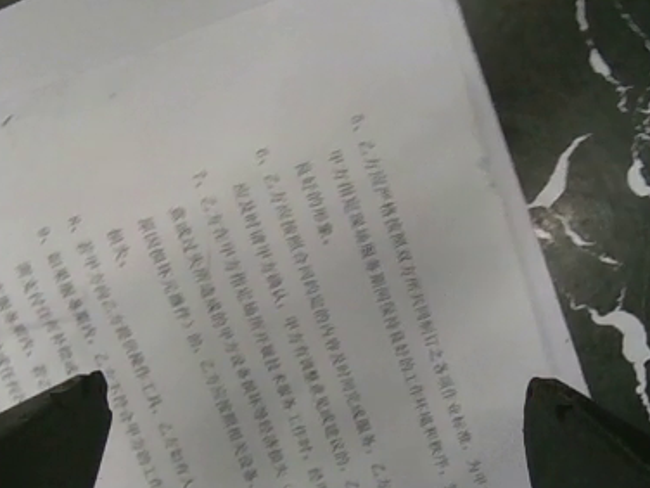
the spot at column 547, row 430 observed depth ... 0.13 m.
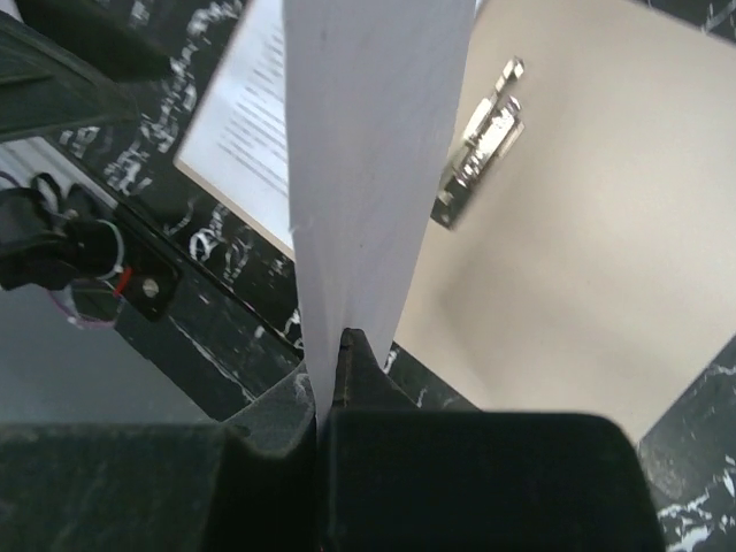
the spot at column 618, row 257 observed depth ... 0.35 m.
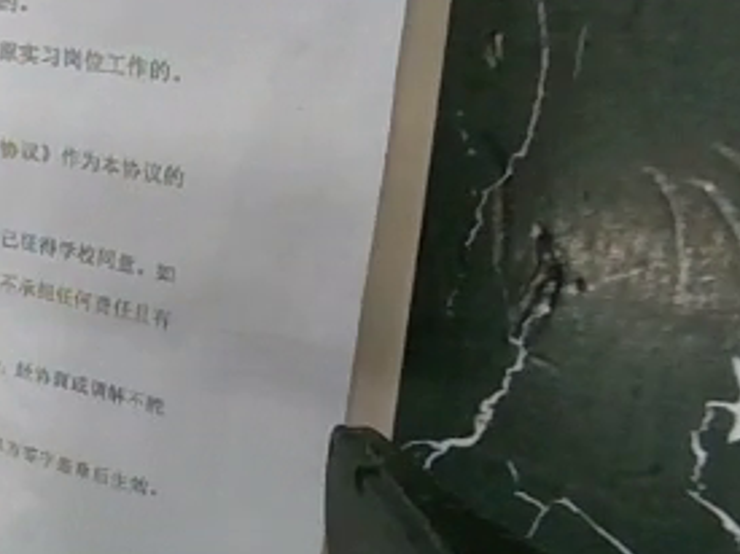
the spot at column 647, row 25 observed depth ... 0.18 m.
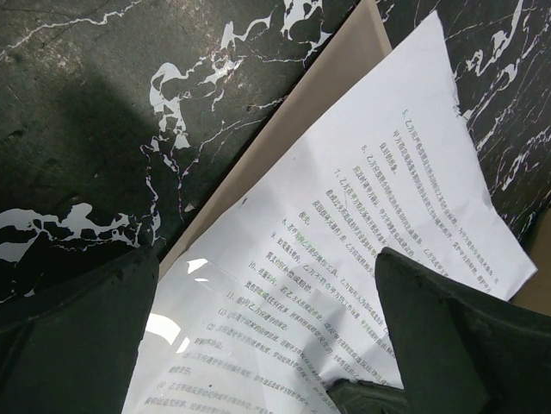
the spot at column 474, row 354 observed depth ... 0.08 m.
